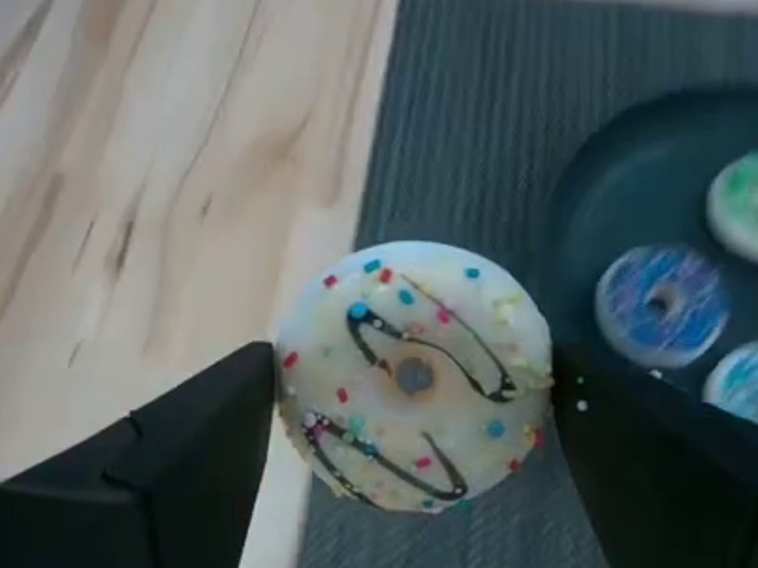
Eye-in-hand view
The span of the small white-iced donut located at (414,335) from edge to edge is 46 mm.
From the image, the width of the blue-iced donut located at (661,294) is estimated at 52 mm.
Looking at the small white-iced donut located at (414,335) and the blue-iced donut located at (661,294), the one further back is the blue-iced donut.
